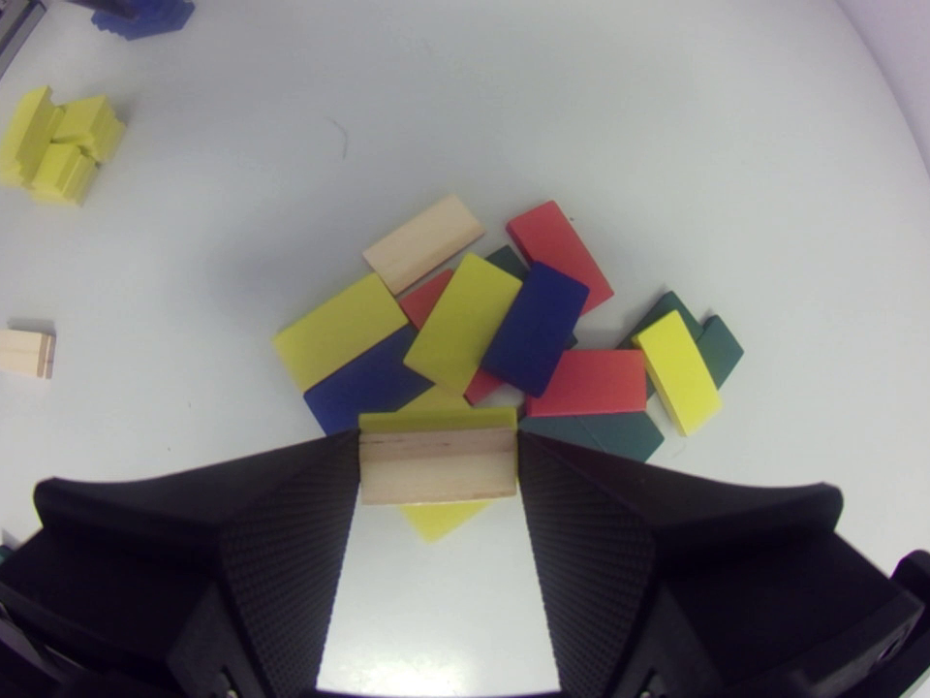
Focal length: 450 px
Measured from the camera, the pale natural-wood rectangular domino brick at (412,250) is 15.0 cm away.
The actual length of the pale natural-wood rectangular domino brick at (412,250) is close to 3.9 cm.
